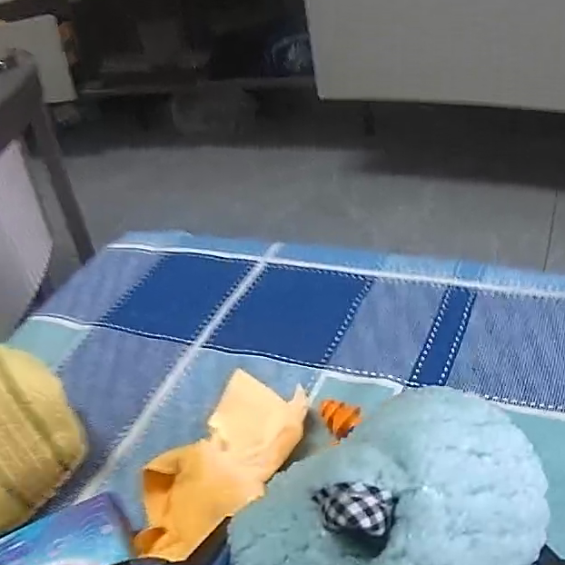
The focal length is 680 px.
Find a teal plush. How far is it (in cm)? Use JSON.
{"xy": [390, 550], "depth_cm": 10.3}
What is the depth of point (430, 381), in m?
0.255
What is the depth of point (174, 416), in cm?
25.3
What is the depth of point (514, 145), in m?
1.213
